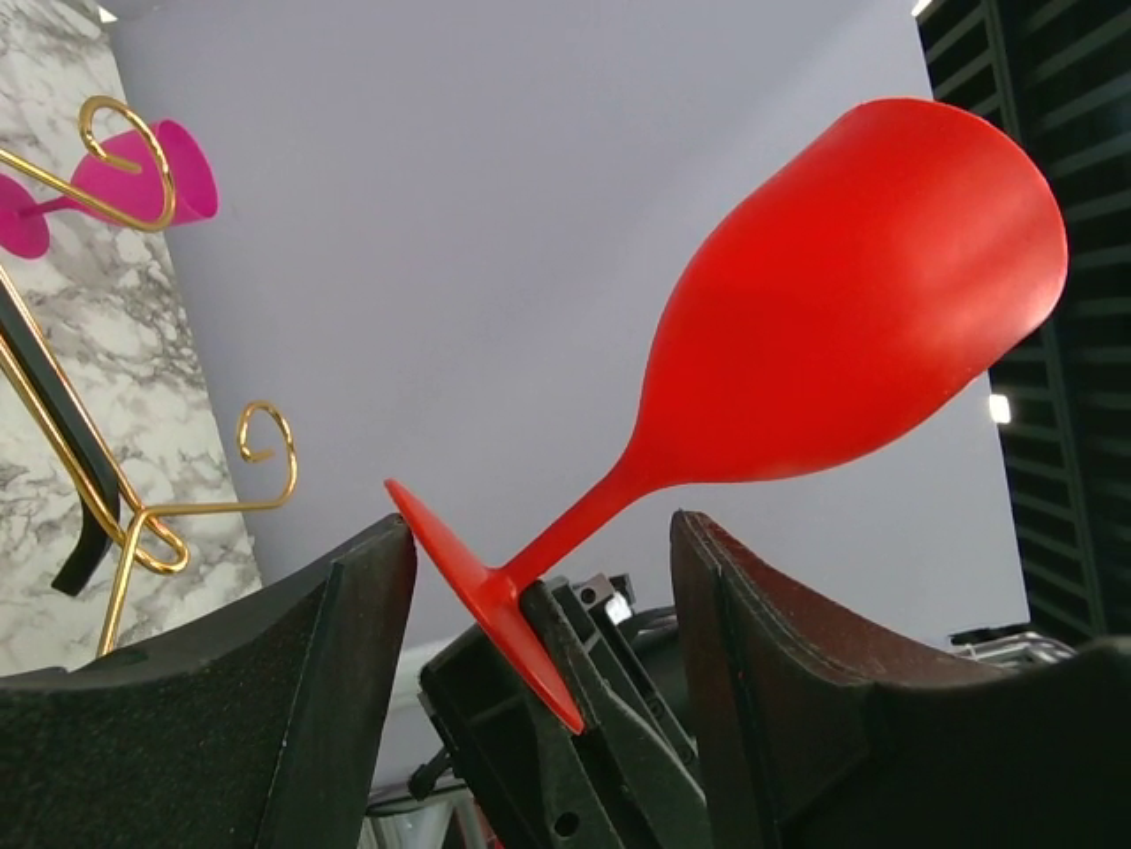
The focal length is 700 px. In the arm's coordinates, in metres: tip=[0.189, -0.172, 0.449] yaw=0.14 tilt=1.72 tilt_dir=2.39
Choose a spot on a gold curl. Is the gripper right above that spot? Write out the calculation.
Gold curl: pixel (131, 552)
Going straight down, the gripper lands at: (446, 541)
Gap right in the image ≈ 0.006 m (measured parallel to the ground, though from here the point appears left of the landing spot)
Gap up in the image ≈ 0.098 m
Image right, in the arm's axes = (cos(yaw), sin(yaw)) = (cos(0.14), sin(0.14)) = (0.990, 0.140)
Image up, in the arm's axes = (-sin(yaw), cos(yaw)) = (-0.140, 0.990)
Move = gap right × image right + gap up × image up = 0.006 × (0.990, 0.140) + 0.098 × (-0.140, 0.990) = (-0.008, 0.098) m
New position = tip + move = (0.189, -0.172) + (-0.008, 0.098) = (0.181, -0.074) m
Length of the move = √((-0.008)² + 0.098²) = 0.098 m
Lined up (within 0.02 m)? 0.098 ≥ 0.02, so no
